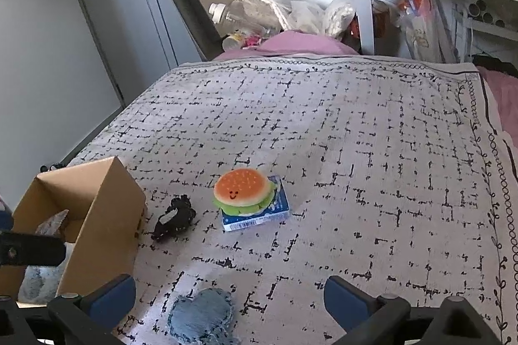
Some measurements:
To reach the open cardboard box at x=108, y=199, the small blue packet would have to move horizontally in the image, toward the left.
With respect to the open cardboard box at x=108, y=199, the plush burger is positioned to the right in the frame.
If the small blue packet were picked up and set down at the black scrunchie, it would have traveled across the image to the left.
